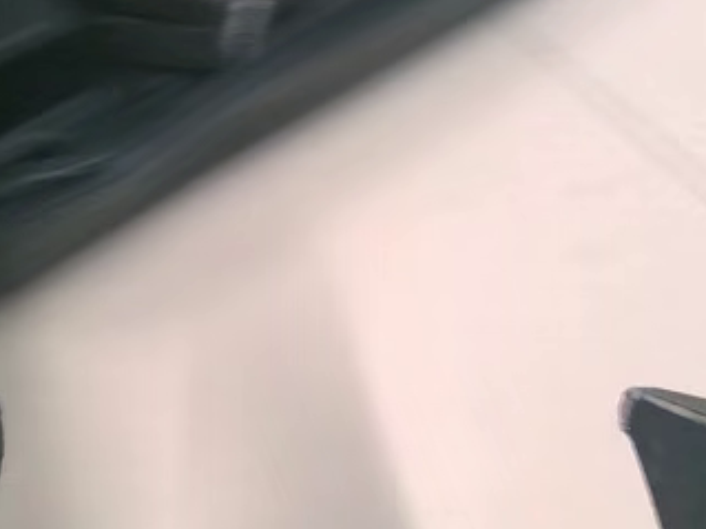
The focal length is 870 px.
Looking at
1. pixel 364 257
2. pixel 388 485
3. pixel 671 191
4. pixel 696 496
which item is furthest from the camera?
pixel 671 191

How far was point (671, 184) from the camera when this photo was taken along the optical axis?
205 mm

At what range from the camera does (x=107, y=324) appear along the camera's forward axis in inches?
5.82

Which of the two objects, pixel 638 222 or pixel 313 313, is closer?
pixel 313 313

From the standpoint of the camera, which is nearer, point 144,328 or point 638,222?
point 144,328

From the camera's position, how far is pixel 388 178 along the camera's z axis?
0.604 ft

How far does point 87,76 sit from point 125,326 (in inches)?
1.89

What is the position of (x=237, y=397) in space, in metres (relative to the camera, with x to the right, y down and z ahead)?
(-0.020, 0.022, 0.146)

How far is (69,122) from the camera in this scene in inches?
5.98

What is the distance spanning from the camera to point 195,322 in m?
0.152

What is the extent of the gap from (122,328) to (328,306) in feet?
0.124

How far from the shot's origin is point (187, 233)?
16.3cm

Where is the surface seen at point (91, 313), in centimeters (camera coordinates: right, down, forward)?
(-4.6, 0.8, 14.8)

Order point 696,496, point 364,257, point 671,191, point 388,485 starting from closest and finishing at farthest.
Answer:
1. point 696,496
2. point 388,485
3. point 364,257
4. point 671,191

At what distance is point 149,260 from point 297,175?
0.037 meters

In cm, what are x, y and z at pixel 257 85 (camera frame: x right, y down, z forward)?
(-1.8, -3.3, 16.6)

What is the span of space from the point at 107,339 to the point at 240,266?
29 mm

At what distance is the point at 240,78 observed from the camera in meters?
0.165

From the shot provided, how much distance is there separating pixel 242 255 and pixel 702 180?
0.362 feet

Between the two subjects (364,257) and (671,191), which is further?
(671,191)

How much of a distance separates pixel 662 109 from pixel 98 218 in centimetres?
14.0

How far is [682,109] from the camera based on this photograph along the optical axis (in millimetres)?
221

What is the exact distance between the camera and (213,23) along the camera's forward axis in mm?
171
